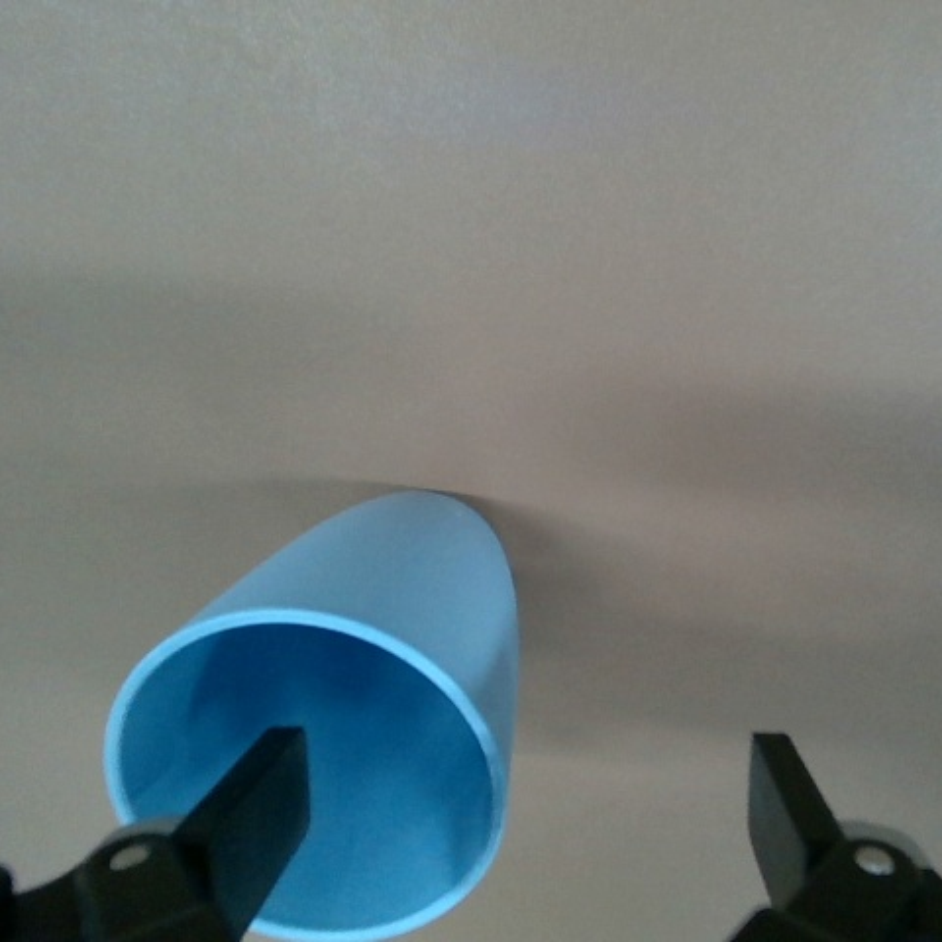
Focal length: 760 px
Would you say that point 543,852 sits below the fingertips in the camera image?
Yes.
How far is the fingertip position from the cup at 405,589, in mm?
45 mm.
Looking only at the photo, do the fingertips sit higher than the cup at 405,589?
No.
